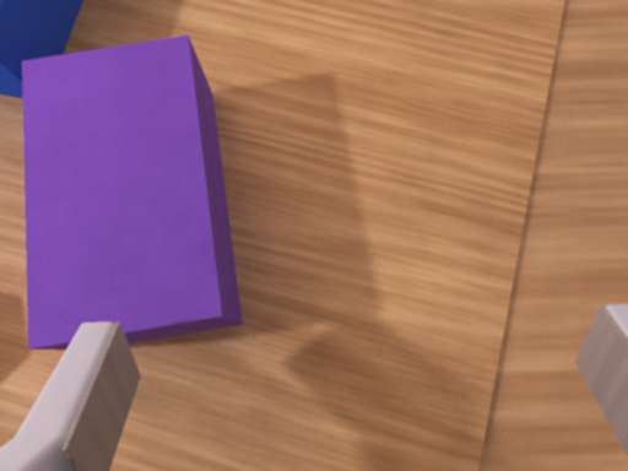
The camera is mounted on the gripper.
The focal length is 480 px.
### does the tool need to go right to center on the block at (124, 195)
No

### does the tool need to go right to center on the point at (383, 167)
Yes

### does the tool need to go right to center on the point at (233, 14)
No

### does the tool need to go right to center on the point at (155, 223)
No

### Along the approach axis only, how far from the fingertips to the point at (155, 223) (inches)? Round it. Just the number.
1

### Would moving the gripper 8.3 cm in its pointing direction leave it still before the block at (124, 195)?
No

